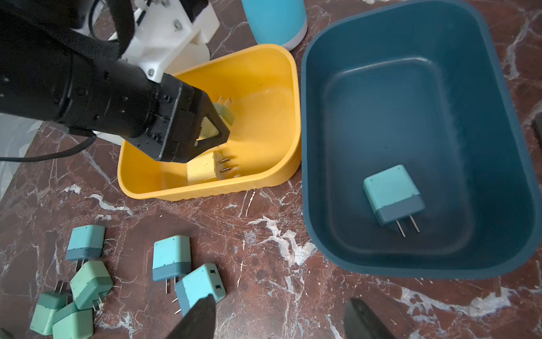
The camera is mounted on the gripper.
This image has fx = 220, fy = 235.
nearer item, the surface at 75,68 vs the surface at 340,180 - the surface at 75,68
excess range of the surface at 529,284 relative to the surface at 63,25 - 1.9 inches
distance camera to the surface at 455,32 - 8.7 inches
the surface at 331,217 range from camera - 9.6 inches
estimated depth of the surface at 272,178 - 9.5 inches
